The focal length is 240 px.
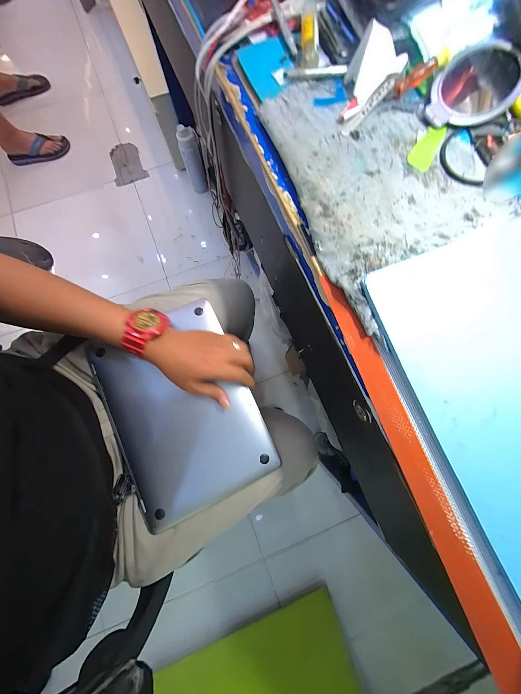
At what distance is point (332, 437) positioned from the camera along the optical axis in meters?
0.70

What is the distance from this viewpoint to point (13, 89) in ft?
4.36

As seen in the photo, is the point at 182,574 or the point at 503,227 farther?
the point at 182,574

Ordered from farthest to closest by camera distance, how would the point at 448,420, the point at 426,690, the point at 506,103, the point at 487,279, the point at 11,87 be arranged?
the point at 11,87 → the point at 426,690 → the point at 506,103 → the point at 487,279 → the point at 448,420

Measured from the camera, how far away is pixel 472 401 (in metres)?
0.21

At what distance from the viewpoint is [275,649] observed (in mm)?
683

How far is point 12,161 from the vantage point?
4.234 ft

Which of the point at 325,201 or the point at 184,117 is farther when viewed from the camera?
the point at 184,117

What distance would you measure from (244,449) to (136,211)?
163.1cm

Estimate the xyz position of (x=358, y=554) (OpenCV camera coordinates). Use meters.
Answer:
(0.358, 0.758, 0.864)

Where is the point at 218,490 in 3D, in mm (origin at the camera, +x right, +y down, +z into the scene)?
(-63, 214, 354)

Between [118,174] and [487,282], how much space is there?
1.63 m

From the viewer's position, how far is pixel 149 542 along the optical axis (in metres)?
0.34

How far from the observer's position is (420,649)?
82.9 centimetres

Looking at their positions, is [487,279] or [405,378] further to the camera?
[487,279]

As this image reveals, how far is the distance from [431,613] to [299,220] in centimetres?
131.9

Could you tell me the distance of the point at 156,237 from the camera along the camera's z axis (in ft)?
5.20

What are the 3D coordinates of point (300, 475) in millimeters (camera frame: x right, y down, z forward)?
(68, 221, 407)

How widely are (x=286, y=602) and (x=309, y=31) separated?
1.38 m

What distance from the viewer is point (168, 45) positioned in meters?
0.58

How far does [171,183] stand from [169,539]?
60.42 inches

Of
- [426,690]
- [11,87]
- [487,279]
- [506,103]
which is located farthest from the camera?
[11,87]

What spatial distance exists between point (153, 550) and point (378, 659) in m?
1.10
